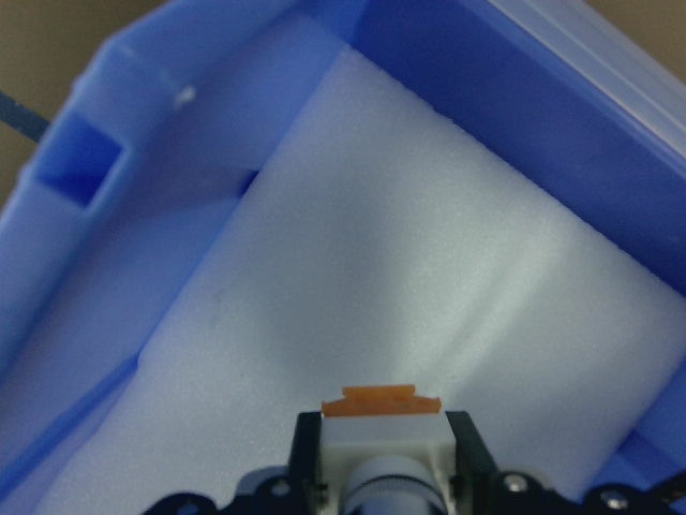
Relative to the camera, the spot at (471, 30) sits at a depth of 5.6 inches.
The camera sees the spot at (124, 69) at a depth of 2.7 inches.
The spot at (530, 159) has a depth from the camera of 7.4 inches.
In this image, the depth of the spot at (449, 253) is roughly 8.1 inches.
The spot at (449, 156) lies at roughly 7.9 inches from the camera.
